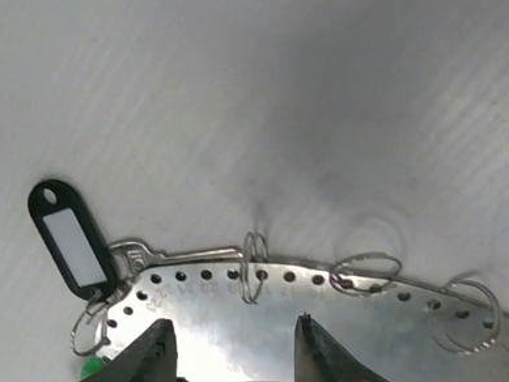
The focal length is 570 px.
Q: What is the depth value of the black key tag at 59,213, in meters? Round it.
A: 0.20 m
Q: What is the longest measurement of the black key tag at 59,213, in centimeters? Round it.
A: 5 cm
